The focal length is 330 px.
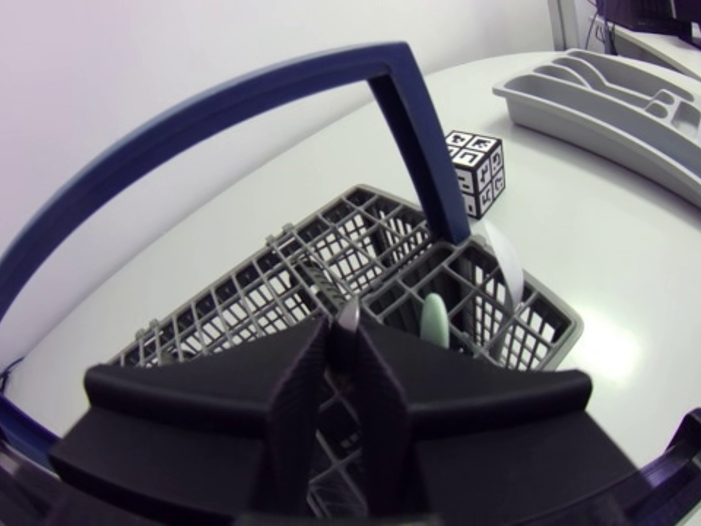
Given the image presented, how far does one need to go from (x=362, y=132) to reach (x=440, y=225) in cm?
44.6

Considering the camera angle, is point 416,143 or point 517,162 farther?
point 517,162

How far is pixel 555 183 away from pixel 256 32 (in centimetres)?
51.4

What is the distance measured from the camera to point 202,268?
1.339 feet

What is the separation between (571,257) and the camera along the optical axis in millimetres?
239

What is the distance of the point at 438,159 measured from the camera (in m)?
0.11

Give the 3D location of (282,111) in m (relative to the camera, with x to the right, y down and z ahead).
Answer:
(-0.125, -0.278, 0.557)

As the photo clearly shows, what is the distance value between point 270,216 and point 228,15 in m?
0.36

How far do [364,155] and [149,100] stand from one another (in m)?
0.36

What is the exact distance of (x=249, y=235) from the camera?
1.380 feet

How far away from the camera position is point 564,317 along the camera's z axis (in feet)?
0.32

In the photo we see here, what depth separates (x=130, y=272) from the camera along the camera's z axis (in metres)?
0.47

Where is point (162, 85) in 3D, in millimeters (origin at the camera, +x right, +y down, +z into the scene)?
(-302, -282, 415)

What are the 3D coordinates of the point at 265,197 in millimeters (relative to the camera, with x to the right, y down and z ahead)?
(-128, -97, 478)

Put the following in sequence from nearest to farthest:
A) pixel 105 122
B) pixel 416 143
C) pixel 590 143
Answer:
pixel 416 143
pixel 590 143
pixel 105 122

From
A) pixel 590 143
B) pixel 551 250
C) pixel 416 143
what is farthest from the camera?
pixel 590 143

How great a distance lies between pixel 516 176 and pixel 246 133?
0.45 m

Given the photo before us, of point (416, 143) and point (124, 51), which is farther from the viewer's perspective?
point (124, 51)

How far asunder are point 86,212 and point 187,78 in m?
0.51

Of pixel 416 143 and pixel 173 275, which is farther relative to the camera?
pixel 173 275

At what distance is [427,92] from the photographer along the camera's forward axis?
0.297 feet

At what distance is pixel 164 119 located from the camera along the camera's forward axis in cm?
5.9

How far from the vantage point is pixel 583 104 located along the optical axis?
32.9cm
